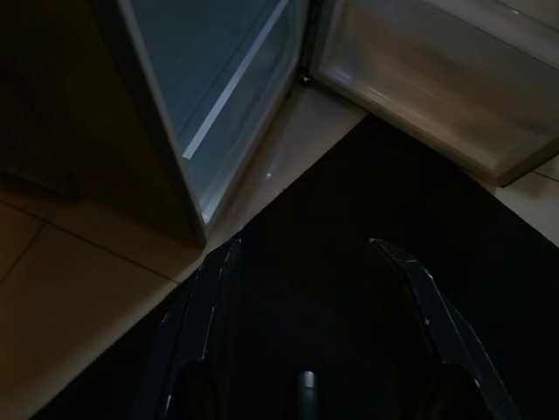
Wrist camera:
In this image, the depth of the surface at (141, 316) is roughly 64.4cm.
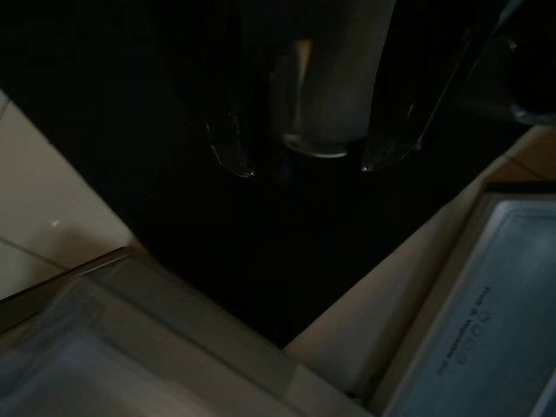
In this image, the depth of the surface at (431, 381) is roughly 56.1cm.
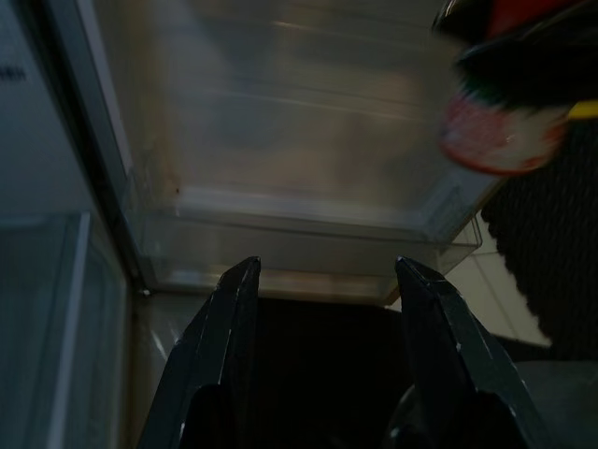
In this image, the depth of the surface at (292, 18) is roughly 33.8cm.
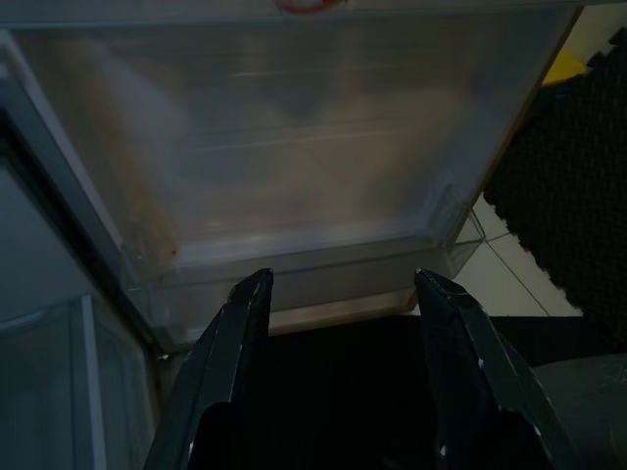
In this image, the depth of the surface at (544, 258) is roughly 94.1cm.
